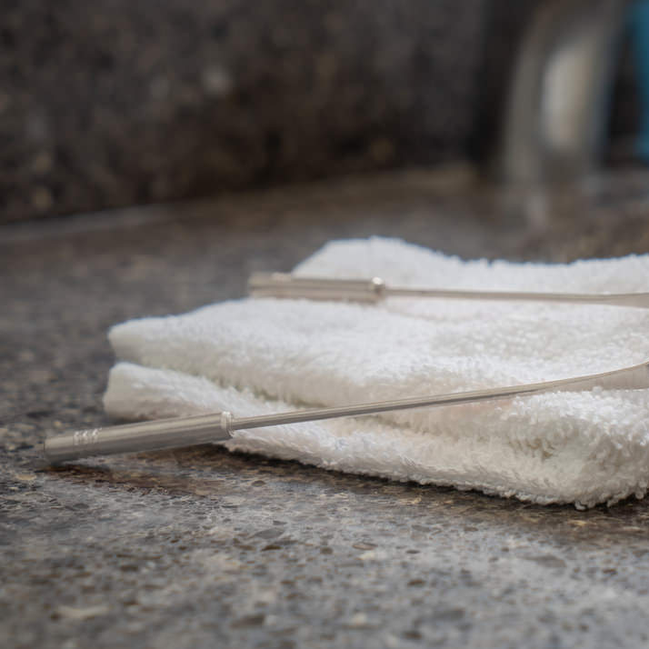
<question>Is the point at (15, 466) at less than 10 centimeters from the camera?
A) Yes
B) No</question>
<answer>B</answer>
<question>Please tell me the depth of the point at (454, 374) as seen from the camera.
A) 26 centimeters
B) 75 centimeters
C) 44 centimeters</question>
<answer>A</answer>
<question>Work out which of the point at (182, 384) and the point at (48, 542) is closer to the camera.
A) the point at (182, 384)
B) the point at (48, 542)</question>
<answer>B</answer>
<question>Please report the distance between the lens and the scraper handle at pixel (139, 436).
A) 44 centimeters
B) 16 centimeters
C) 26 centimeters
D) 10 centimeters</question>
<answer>C</answer>
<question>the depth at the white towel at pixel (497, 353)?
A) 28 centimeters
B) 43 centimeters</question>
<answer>A</answer>
